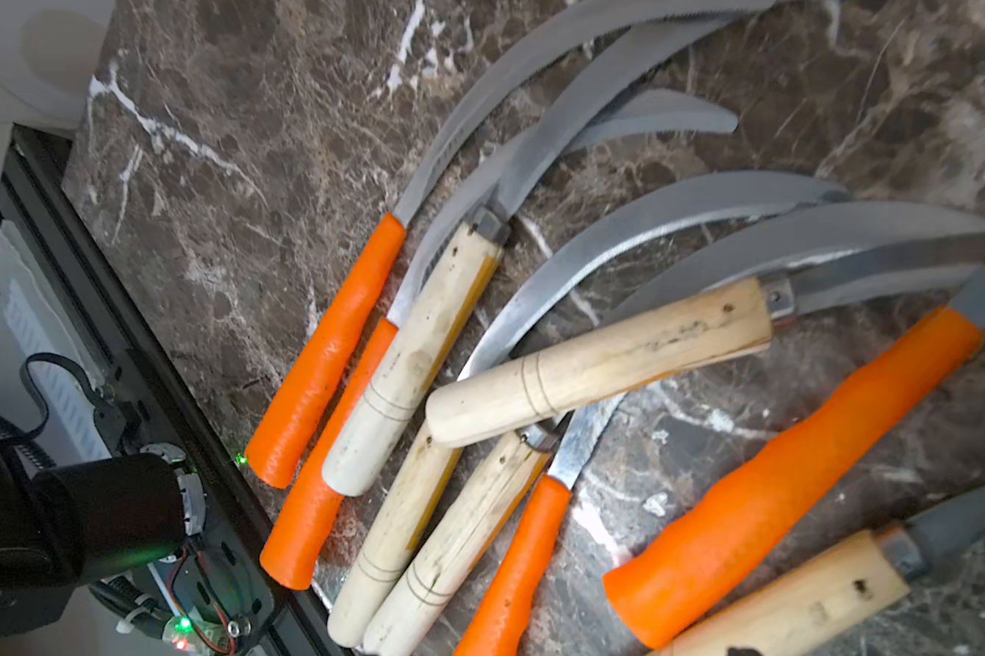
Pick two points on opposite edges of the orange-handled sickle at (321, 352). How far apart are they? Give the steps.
Real size ≈ 14.4 cm
Edges: (262, 479), (388, 213)
Size in the image = √((388 − 262)² + (479 − 213)²) = 294 px
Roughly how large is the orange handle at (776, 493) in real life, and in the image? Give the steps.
Real size ≈ 14.4 cm
Edges: (623, 620), (977, 327)
Size in the image = √((977 − 623)² + (620 − 327)²) = 460 px
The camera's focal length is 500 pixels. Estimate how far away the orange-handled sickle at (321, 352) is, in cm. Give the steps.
Distance from the camera = focal length × real size / size in the image = 500 × 14.4 / 294 = 24.5 cm
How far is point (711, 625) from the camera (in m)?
0.178
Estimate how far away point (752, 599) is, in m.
0.173
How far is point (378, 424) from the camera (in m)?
0.219
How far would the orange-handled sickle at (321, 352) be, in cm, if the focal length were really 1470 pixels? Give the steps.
Distance from the camera = focal length × real size / size in the image = 1470 × 14.4 / 294 = 72.0 cm
